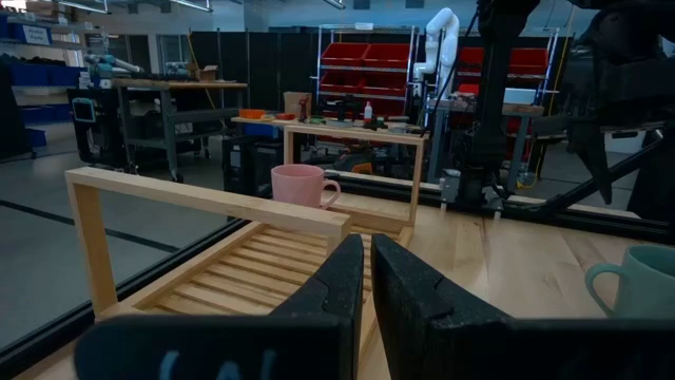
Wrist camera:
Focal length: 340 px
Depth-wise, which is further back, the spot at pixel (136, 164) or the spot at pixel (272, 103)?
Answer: The spot at pixel (272, 103).
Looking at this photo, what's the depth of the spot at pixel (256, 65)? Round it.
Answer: 13 feet.
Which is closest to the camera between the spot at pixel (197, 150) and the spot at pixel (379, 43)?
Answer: The spot at pixel (379, 43).
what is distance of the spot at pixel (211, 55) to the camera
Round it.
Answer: 13 feet.
